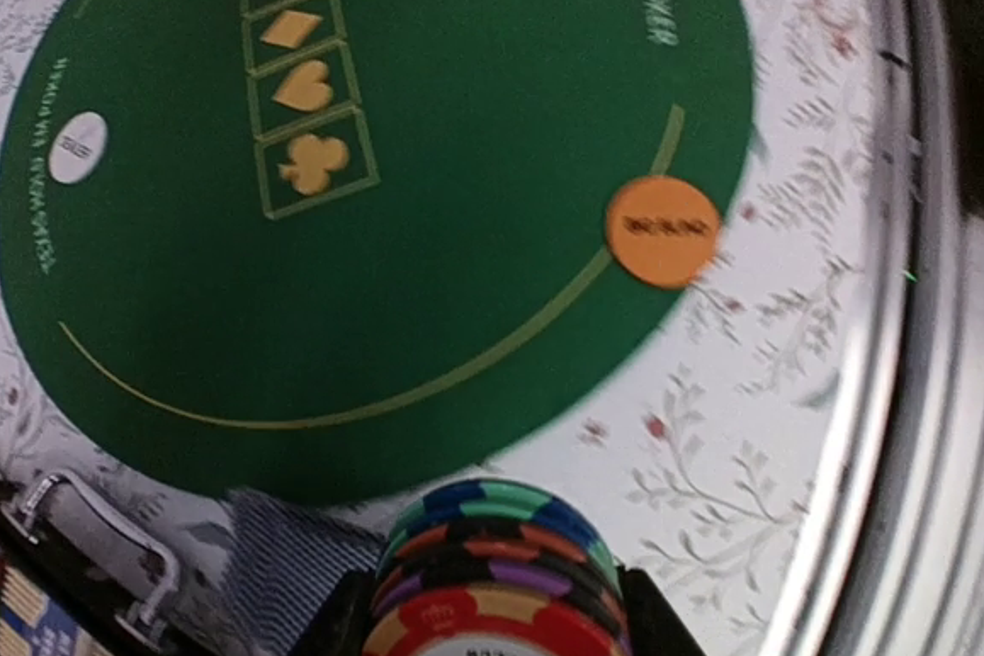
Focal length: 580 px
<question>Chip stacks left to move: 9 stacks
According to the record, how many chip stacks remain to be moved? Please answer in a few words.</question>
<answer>9 stacks</answer>
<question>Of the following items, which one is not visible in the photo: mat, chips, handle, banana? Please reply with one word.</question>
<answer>Banana</answer>
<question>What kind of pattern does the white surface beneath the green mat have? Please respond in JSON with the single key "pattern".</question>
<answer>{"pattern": "floral"}</answer>
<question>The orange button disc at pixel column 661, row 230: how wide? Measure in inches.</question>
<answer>1.9</answer>
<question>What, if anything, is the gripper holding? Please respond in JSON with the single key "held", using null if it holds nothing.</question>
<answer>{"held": "stack of poker chips"}</answer>
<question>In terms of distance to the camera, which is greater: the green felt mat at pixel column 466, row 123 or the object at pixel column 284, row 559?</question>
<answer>green felt mat</answer>
